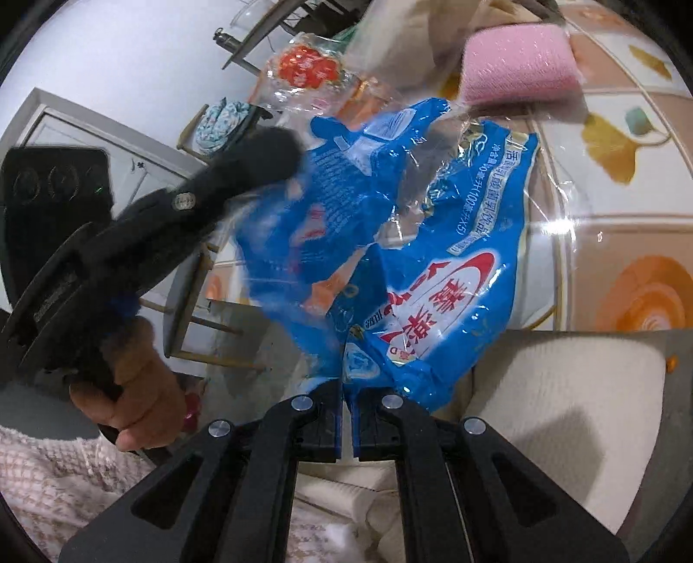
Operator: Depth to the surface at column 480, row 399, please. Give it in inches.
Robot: 4.0 inches
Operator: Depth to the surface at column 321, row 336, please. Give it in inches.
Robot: 4.7 inches
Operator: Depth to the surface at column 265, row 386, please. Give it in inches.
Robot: 44.8 inches
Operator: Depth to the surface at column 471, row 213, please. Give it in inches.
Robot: 4.5 inches
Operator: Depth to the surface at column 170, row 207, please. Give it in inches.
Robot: 3.0 inches
